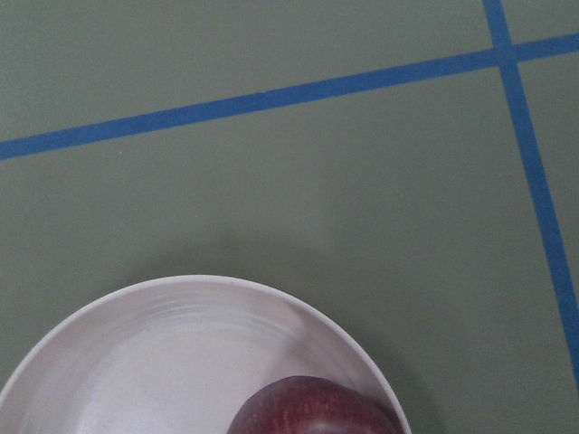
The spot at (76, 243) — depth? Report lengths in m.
approx. 0.22 m
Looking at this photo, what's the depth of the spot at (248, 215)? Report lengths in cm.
approx. 22 cm
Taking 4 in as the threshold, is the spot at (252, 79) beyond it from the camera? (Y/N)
Y
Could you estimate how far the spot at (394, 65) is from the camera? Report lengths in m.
approx. 0.22 m
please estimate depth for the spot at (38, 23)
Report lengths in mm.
approx. 229 mm
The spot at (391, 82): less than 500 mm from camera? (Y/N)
Y
